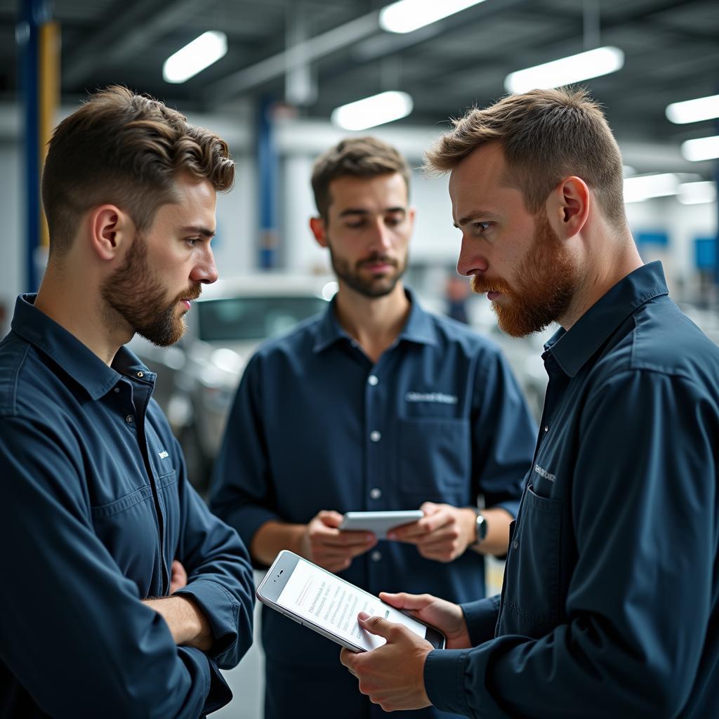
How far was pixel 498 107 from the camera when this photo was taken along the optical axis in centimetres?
162

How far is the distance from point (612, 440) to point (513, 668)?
391mm

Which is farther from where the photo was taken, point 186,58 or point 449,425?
point 186,58

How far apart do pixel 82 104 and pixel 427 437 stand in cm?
126

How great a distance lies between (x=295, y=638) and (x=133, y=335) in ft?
3.36

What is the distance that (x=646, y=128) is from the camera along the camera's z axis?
21219 mm

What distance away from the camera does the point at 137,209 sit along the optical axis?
152cm

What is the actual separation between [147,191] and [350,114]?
12271 millimetres

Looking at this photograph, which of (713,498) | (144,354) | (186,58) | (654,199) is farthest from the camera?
(654,199)

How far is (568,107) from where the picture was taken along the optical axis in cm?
155

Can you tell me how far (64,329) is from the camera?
1.51 m

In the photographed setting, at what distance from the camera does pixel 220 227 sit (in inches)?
649

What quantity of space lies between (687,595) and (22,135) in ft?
26.2

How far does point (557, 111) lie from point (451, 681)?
3.33ft

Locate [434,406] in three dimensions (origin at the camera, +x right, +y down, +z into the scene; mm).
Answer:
(212, 134, 2412)

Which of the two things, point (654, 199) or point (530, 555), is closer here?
point (530, 555)

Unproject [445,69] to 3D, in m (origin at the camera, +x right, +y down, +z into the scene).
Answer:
(1.53, -5.14, 15.09)

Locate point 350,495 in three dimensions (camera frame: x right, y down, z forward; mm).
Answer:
(-25, 380, 2375)

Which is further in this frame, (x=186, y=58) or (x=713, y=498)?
(x=186, y=58)

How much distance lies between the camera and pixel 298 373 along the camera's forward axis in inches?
97.9

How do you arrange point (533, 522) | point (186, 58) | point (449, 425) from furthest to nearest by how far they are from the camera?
point (186, 58) > point (449, 425) > point (533, 522)

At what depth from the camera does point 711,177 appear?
842 inches

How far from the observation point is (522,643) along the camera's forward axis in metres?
1.37
